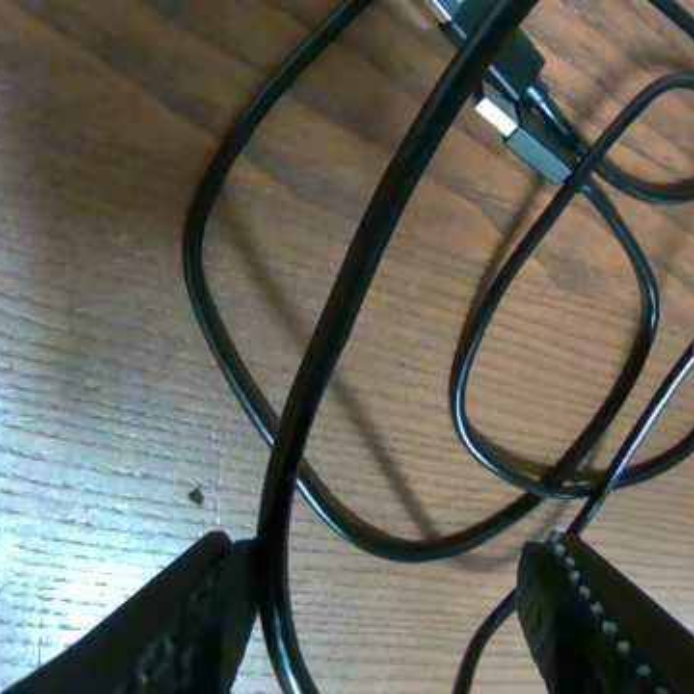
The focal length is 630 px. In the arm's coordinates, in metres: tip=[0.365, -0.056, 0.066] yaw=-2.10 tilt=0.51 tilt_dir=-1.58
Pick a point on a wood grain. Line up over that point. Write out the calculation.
Wood grain: pixel (10, 425)
Where the gripper would land: (263, 423)
Error right in the image ≈ -0.057 m
Error up in the image ≈ 0.007 m
Image right, in the arm's axes = (cos(yaw), sin(yaw)) = (cos(-2.10), sin(-2.10)) = (-0.505, -0.863)
Image up, in the arm's axes = (-sin(yaw), cos(yaw)) = (0.863, -0.505)
Move = error right × image right + error up × image up = -0.057 × (-0.505, -0.863) + 0.007 × (0.863, -0.505) = (0.035, 0.046) m
Goal = tip + move = (0.365, -0.056) + (0.035, 0.046) = (0.400, -0.010) m
Distance to move = √(0.035² + 0.046²) = 0.058 m
Lined up to begin with (within 0.02 m)? 0.058 ≥ 0.02, so no
